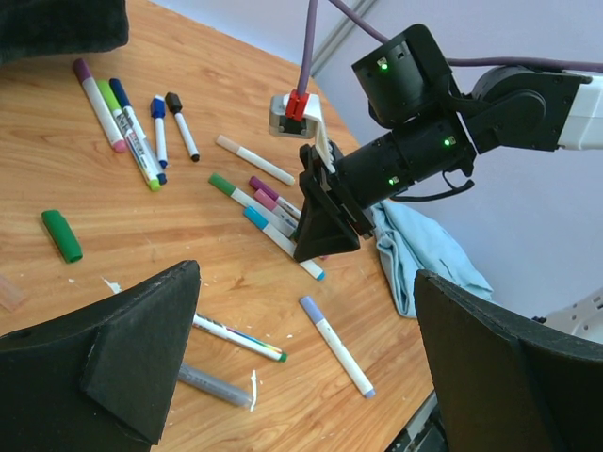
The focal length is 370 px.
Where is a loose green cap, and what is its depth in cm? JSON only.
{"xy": [60, 234], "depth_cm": 26.3}
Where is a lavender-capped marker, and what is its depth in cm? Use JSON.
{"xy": [334, 344], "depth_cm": 38.5}
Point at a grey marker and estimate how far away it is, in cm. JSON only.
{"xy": [213, 385], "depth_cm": 27.1}
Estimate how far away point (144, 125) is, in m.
0.403
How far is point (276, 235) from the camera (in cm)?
42.9
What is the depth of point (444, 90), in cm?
29.5
